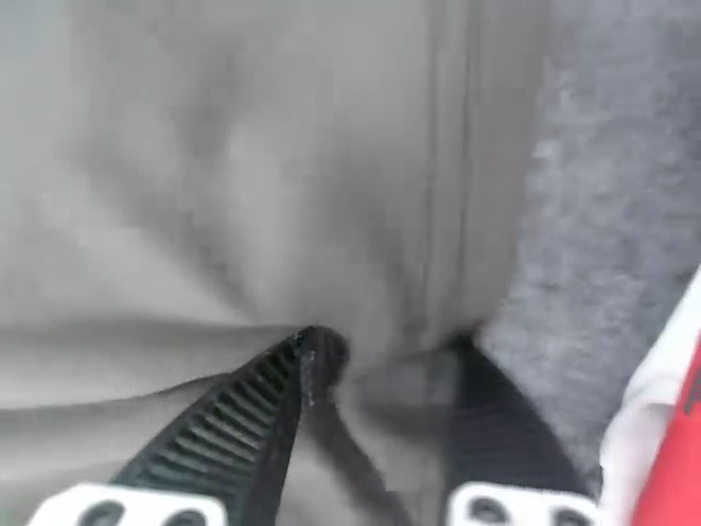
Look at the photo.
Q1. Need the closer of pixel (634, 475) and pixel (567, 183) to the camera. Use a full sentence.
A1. Of the two, pixel (634, 475) and pixel (567, 183), the one nearest the camera is pixel (567, 183).

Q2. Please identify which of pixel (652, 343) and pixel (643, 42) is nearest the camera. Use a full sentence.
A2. Of the two, pixel (652, 343) and pixel (643, 42), the one nearest the camera is pixel (643, 42).

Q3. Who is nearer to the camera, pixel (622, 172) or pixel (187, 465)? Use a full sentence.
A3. Comparing pixel (622, 172) and pixel (187, 465), the smaller distance from the camera belongs to pixel (187, 465).

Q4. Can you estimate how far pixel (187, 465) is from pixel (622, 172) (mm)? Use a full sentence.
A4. In the real scene, pixel (622, 172) and pixel (187, 465) are separated by 102 mm, point to point.

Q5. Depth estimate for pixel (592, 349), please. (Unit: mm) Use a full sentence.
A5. In camera coordinates, pixel (592, 349) has a depth of 122 mm.

